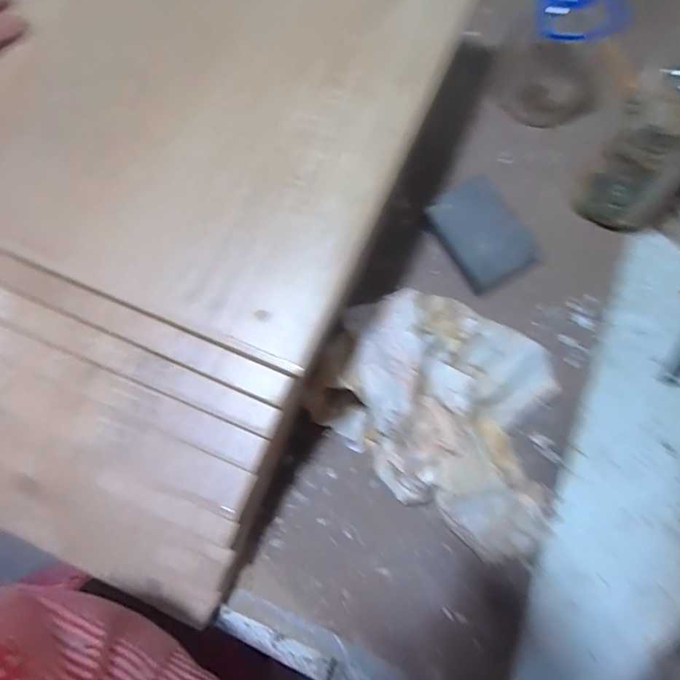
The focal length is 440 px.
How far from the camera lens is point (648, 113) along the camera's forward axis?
12.66 inches

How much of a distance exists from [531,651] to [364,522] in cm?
16.2

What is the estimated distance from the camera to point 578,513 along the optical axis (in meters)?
0.393

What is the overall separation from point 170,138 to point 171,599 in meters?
0.352

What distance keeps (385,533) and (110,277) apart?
29.2 centimetres

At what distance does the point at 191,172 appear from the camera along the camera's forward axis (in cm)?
29.9

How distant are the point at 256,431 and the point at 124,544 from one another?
6.38 inches

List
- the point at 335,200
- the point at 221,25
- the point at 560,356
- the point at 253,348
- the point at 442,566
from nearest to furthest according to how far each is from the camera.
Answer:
1. the point at 253,348
2. the point at 335,200
3. the point at 221,25
4. the point at 442,566
5. the point at 560,356

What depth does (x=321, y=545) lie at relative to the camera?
377 millimetres

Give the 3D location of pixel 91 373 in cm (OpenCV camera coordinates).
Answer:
(-17.4, 2.4, 30.9)

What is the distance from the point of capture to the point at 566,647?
13.88 inches

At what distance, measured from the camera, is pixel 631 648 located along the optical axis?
352 millimetres

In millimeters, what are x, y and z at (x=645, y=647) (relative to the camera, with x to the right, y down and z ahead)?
(242, 244, 349)

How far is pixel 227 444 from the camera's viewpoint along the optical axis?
29.2cm

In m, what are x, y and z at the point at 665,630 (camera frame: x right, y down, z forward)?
(0.260, 0.232, 0.352)

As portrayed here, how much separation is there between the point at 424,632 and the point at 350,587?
69 millimetres

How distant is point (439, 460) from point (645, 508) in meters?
0.194

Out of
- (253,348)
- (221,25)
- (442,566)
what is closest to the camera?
(253,348)

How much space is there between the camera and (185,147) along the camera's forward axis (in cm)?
30.5

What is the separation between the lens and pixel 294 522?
38.1 cm

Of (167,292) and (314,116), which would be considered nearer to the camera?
(167,292)

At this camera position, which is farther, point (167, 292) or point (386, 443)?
point (386, 443)
